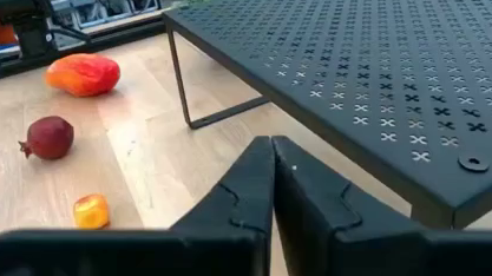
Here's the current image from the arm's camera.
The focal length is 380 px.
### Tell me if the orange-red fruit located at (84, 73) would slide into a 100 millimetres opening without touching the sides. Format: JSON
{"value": true}

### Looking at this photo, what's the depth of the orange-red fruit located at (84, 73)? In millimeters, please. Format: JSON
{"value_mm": 532}

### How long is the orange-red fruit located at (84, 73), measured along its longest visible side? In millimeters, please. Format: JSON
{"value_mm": 111}

